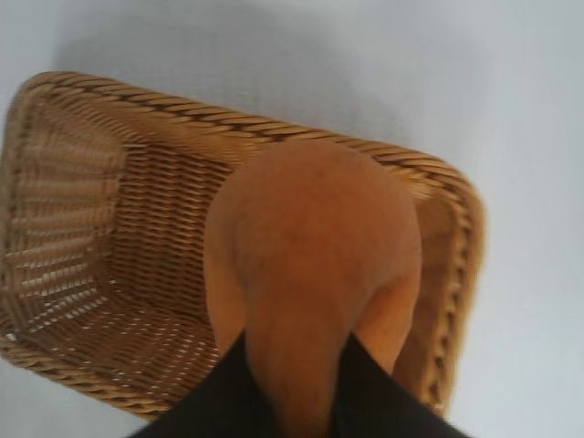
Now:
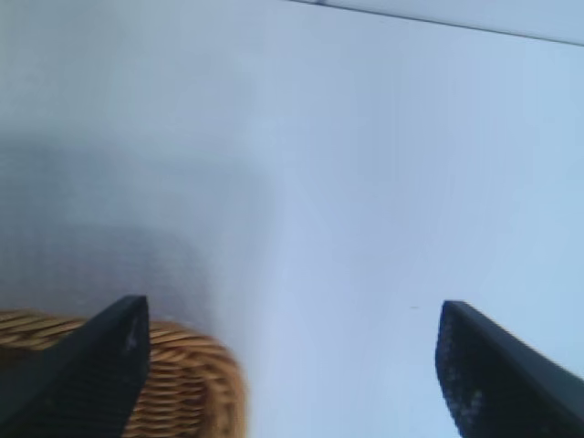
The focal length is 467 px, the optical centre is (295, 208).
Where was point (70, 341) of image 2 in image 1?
on the gripper
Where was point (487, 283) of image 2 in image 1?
out of view
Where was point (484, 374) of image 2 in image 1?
on the gripper
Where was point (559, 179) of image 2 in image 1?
out of view
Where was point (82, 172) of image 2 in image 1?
[275, 40]
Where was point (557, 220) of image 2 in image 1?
out of view
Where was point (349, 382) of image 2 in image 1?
[513, 265]
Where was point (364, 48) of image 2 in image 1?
out of view
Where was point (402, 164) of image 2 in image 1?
out of view
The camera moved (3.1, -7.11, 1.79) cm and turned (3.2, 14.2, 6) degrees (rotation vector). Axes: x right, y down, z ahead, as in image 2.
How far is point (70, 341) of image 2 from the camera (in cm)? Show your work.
Same point in image 1: it moves with the camera, so can't triangulate
Estimated depth ≈ 9.3 cm
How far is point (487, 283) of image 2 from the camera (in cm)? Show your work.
Same point in image 1: out of view, so can't triangulate
Estimated depth ≈ 32.2 cm
